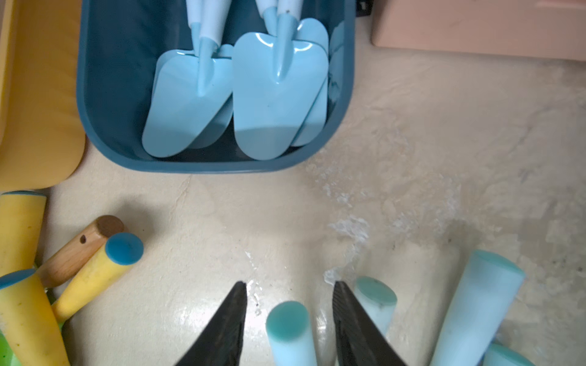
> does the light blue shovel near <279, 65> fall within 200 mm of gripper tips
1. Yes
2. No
1
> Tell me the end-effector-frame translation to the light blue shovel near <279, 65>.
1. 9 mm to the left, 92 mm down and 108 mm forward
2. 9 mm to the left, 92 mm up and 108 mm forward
2
